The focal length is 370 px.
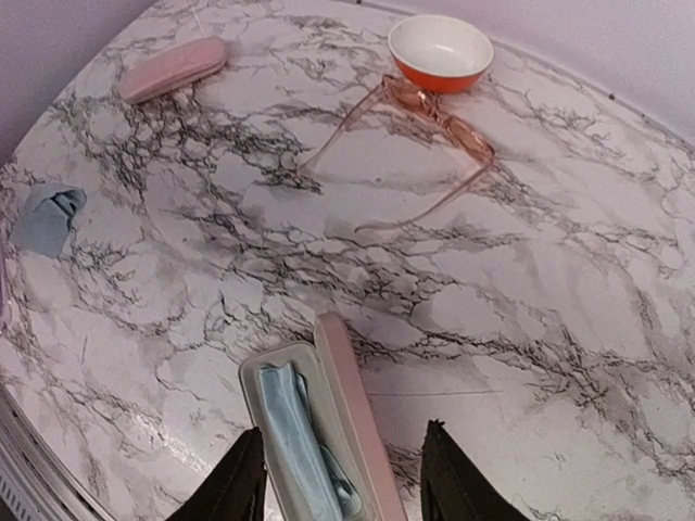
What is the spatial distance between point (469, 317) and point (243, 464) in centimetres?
26.1

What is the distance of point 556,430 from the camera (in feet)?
0.84

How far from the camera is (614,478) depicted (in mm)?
229

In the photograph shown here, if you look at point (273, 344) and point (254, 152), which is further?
point (254, 152)

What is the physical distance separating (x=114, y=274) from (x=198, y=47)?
12.09 inches

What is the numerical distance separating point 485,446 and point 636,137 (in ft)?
1.36

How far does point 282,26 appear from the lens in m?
0.47

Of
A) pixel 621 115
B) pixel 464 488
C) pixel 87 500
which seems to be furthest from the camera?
pixel 621 115

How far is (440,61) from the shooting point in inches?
15.28

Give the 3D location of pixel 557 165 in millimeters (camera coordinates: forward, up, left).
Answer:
(347, 99, -235)

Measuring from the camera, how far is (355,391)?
209 millimetres

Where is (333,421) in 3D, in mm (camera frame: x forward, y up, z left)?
(270, -126, 3)

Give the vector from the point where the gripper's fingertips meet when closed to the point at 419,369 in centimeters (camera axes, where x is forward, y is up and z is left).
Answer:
(19.5, -3.8, -6.4)

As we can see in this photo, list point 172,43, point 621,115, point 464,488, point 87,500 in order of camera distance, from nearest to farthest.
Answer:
point 464,488 → point 87,500 → point 621,115 → point 172,43

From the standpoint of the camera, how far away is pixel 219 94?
0.43 m

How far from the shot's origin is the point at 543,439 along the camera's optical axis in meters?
0.26

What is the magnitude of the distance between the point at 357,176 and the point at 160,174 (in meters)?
0.22

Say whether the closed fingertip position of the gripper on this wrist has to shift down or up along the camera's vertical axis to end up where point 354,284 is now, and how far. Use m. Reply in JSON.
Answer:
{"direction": "up", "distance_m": 0.029}

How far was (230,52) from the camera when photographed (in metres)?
0.46

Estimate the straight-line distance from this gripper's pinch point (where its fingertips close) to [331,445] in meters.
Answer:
0.20

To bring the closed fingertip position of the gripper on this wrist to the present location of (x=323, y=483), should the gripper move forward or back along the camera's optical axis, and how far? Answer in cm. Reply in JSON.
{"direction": "forward", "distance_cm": 15.5}

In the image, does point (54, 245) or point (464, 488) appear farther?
point (54, 245)

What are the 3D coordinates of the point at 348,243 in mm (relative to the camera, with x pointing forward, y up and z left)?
(334, 13, -9)

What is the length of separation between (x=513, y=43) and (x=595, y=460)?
51.8 cm

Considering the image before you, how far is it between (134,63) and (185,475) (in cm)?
58.1

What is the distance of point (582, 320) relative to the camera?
0.29 meters

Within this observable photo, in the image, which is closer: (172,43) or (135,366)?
(135,366)
